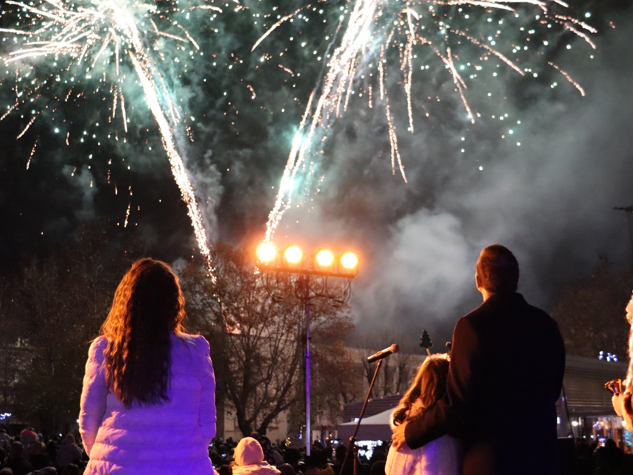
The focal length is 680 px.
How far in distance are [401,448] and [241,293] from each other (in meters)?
25.3

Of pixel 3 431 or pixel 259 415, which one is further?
pixel 259 415

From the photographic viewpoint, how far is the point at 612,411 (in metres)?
24.4

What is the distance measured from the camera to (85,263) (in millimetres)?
32559

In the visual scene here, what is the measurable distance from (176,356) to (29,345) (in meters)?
35.0

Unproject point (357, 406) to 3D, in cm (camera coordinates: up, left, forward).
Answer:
(-606, -146, 2443)

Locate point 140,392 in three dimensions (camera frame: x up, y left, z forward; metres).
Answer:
(-0.61, 0.70, 2.71)

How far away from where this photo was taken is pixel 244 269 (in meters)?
28.7

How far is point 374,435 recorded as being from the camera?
52.1ft

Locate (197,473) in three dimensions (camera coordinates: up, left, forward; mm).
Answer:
(-966, 486, 2792)

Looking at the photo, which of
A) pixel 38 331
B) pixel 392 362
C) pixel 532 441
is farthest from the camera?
pixel 392 362

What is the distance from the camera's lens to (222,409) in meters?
32.6

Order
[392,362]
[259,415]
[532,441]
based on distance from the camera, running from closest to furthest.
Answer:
[532,441] → [259,415] → [392,362]

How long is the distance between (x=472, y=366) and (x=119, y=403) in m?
1.43

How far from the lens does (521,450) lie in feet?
8.72

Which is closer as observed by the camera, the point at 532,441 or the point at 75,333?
the point at 532,441

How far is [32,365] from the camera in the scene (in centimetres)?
3119

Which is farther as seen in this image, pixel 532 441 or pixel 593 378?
pixel 593 378

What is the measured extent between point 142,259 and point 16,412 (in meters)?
32.7

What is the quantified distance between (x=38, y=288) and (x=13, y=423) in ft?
23.4

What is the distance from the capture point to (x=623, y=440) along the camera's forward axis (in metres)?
25.1

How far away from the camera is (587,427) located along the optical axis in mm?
23980

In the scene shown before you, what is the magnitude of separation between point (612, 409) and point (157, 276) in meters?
26.1
